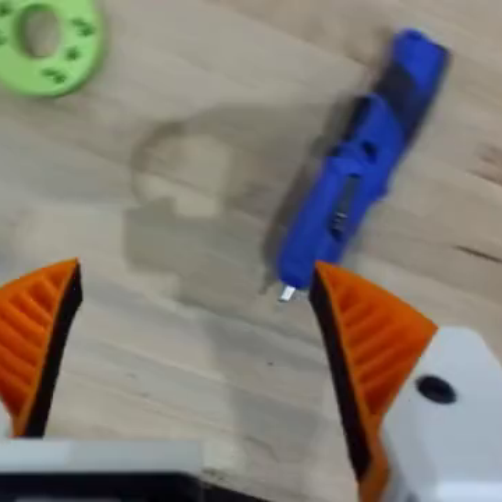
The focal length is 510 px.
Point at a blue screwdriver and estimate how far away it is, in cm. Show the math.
Location: (391, 109)
Endpoints: (295, 292), (426, 38)
Apparent size = sqrt((426 - 295)^2 + (292 - 38)^2) = 286 px
Physical size ≈ 20.0 cm
Depth = focal length * physical size / apparent size = 510 * 20.0 / 286 = 35.7 cm
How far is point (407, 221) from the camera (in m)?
0.410
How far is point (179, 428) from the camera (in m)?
0.449
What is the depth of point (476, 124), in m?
0.393
